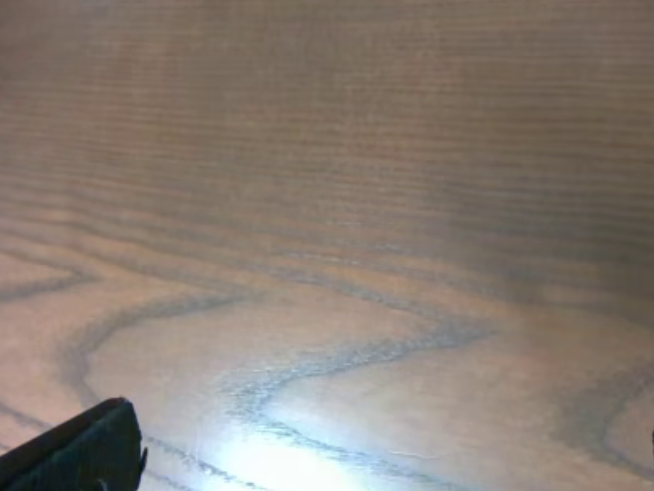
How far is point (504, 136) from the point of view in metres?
0.22

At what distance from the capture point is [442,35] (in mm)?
241

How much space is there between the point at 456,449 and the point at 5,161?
0.919ft

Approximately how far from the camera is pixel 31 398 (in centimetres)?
27.7

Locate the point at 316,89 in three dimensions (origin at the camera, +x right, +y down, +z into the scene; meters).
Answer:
(-0.004, -0.075, 0.257)

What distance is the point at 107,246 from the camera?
11.00 inches

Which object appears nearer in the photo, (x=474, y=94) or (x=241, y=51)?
(x=474, y=94)

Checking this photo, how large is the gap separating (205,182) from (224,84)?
5.1 cm

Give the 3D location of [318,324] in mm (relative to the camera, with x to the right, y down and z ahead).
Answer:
(-3, 35, 236)

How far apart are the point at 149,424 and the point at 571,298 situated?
19.5cm

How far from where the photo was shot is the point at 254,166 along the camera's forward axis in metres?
0.26

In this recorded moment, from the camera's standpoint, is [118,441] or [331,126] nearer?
[118,441]

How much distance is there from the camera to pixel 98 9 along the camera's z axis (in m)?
0.31

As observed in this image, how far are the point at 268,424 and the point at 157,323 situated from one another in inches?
2.89

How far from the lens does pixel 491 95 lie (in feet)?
0.75

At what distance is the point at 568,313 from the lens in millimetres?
202

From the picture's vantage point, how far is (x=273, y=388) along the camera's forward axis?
0.24 metres

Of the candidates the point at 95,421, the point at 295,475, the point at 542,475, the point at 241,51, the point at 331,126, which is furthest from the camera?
the point at 241,51

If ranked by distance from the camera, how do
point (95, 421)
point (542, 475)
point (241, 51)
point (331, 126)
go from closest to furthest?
point (95, 421)
point (542, 475)
point (331, 126)
point (241, 51)

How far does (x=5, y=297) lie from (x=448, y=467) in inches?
9.38

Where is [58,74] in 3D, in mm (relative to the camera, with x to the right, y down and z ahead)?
(-148, -95, 311)

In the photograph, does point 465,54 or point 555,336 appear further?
point 465,54

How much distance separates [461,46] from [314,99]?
7.3cm
